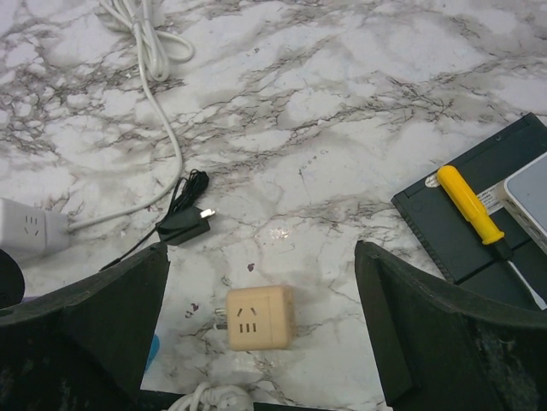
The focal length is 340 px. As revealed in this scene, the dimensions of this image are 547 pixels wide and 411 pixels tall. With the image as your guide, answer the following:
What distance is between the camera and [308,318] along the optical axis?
355 millimetres

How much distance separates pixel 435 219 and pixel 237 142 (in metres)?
0.239

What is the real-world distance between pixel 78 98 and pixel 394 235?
1.529 ft

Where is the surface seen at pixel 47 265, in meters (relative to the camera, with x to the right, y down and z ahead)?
(-0.297, 0.074, 0.430)

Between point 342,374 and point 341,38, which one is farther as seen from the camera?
point 341,38

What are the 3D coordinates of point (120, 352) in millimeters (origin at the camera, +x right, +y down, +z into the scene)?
(-50, 46, 106)

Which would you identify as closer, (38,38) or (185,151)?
(185,151)

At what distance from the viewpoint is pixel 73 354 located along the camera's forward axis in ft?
0.271

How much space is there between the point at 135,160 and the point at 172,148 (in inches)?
2.08

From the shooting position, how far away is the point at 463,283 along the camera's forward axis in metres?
0.311

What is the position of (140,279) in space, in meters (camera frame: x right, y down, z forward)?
(-0.050, 0.026, 0.123)

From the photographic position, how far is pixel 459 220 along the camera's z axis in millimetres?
322

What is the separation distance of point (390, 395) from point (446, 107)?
34.6cm

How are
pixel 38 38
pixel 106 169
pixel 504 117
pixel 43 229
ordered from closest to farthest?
pixel 504 117 → pixel 43 229 → pixel 106 169 → pixel 38 38

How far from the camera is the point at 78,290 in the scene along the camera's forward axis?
0.095m

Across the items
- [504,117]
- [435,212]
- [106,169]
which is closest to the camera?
[435,212]

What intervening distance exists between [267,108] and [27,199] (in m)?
0.352

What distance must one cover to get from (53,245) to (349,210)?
36.0cm

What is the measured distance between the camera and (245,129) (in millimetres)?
414

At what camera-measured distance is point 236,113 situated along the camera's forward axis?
0.420 meters

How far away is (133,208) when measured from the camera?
0.418 meters

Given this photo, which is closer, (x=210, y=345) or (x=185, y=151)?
(x=210, y=345)

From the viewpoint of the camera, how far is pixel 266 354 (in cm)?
35.6
